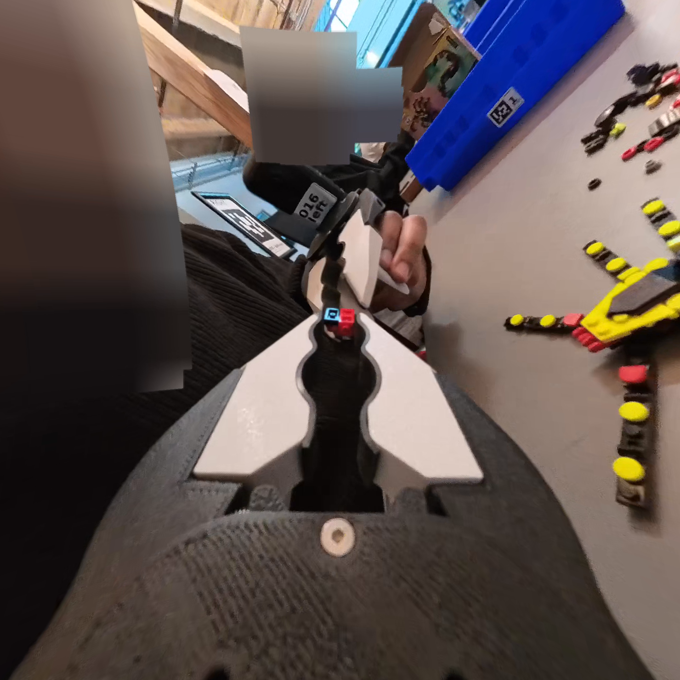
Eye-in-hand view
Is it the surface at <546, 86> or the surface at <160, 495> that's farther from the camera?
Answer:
surface at <546, 86>
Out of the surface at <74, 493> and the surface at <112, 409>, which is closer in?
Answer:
surface at <74, 493>
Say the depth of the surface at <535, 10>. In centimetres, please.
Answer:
34.7
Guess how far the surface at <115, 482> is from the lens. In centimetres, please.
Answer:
16.3
